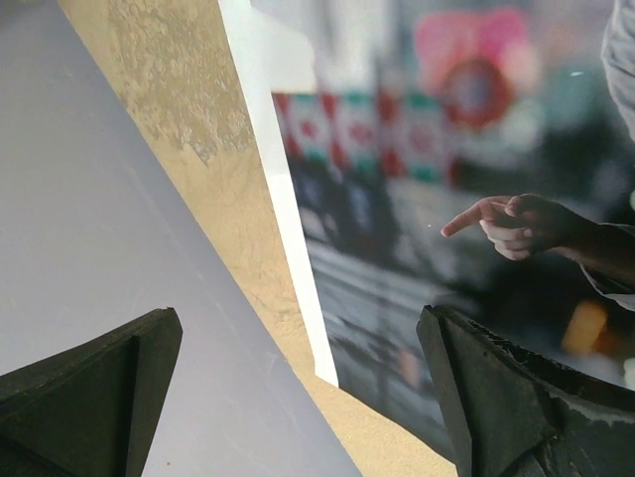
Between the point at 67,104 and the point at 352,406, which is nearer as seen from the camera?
the point at 352,406

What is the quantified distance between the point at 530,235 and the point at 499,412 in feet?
0.140

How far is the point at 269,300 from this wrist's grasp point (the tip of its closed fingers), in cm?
10.7

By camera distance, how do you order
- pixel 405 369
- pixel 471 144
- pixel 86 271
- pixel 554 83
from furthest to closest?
pixel 86 271
pixel 405 369
pixel 471 144
pixel 554 83

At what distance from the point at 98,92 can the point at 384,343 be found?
235 millimetres

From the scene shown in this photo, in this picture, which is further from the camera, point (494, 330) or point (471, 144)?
point (494, 330)

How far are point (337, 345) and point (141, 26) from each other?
0.588ft

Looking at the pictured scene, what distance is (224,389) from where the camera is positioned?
305 millimetres

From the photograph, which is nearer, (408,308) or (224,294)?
(408,308)

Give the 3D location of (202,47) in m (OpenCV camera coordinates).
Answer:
(-0.046, -0.077, 0.173)

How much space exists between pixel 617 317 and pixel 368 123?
82mm

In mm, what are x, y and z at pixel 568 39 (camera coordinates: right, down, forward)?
(47, -37, 79)

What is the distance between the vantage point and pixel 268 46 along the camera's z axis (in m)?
0.142

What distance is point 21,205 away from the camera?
255 millimetres

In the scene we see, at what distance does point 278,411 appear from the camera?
0.324m

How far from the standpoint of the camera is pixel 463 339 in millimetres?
116

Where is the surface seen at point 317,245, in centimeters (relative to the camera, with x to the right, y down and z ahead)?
(0.0, 0.3, 18.4)

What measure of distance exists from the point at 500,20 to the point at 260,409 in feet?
0.982

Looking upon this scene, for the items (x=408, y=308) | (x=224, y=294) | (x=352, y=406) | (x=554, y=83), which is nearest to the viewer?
(x=554, y=83)

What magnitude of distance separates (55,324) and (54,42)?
0.173 metres

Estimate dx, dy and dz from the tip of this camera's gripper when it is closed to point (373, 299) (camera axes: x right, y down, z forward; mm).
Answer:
(27, -2, 24)

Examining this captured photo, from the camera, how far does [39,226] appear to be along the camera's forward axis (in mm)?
259

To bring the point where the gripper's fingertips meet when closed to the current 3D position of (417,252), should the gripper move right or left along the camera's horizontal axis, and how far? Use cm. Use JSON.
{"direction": "right", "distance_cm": 3.7}

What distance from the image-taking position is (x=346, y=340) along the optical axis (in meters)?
0.207

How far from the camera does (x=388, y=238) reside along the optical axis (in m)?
0.146

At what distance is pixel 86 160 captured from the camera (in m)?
0.276

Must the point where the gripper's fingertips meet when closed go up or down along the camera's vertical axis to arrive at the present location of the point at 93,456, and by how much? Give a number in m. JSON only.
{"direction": "down", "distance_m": 0.021}
